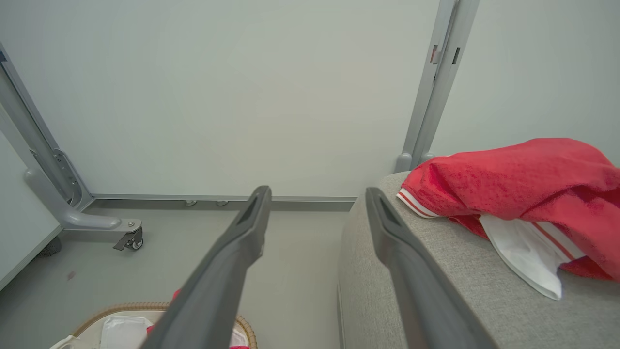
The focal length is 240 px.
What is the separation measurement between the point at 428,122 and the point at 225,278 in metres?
0.655

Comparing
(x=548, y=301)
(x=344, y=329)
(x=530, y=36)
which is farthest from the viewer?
(x=530, y=36)

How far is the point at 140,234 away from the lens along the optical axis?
65.1 centimetres

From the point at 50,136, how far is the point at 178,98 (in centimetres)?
40.0

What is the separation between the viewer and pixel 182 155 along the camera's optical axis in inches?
25.85

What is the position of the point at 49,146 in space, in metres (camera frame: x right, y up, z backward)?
(-0.720, 0.074, -0.621)

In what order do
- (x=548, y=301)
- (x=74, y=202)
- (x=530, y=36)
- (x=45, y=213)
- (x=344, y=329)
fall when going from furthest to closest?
1. (x=74, y=202)
2. (x=45, y=213)
3. (x=530, y=36)
4. (x=344, y=329)
5. (x=548, y=301)

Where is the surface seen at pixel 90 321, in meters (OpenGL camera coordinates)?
(-0.350, -0.237, -0.360)

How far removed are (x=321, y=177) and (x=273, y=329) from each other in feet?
1.296

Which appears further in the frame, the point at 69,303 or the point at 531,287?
the point at 69,303

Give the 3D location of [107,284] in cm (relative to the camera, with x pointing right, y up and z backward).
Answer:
(-50.2, -27.8, -56.9)

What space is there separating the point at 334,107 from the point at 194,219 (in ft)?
1.828

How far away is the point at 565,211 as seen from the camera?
0.180m

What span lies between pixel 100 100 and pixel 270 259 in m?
0.587

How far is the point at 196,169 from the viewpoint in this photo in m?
0.683

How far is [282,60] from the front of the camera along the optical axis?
52.6 centimetres

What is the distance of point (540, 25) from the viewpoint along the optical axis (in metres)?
0.478

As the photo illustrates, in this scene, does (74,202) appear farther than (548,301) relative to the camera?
Yes

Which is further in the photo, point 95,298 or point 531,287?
point 95,298

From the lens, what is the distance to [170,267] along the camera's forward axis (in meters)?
0.612

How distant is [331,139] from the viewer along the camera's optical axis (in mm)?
634

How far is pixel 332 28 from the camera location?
494 millimetres

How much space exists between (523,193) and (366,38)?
0.437 meters
